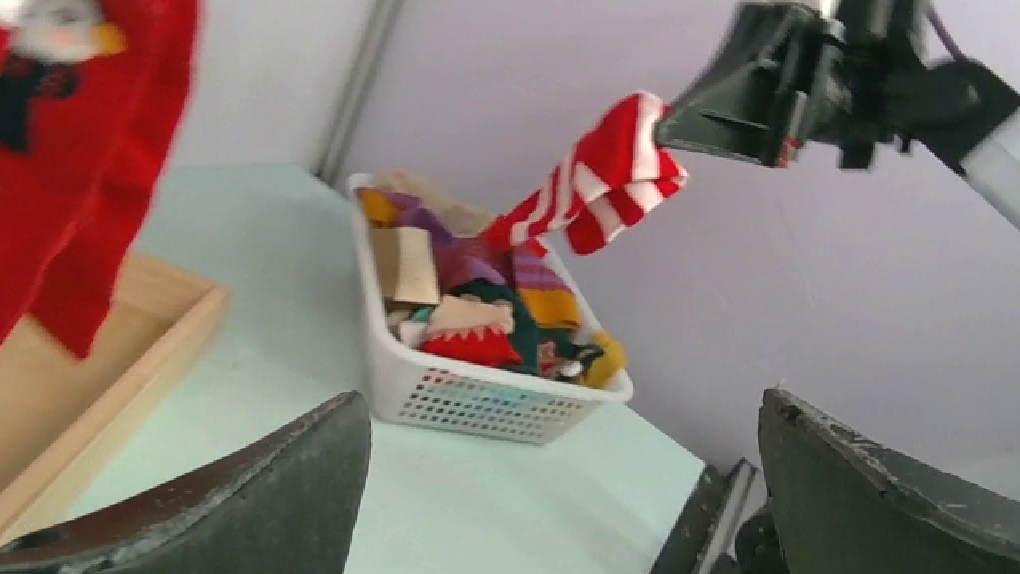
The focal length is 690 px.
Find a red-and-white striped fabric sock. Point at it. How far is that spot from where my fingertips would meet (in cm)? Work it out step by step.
Where the fingertips would meet: pixel (563, 404), depth: about 14.9 cm
Red-and-white striped fabric sock: pixel (616, 176), depth: about 41.1 cm
Forward = object depth - fingertip depth = 41.1 - 14.9 = 26.2 cm
Right of the fingertips: about 2.9 cm
Down from the fingertips: about -10.5 cm
Distance = sqrt(forward^2 + right^2 + down^2) = sqrt(26.2^2 + 2.9^2 + (-10.5)^2) = 28.4 cm
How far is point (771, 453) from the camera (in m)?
0.140
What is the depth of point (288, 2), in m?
0.801
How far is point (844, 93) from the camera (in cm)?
47.2
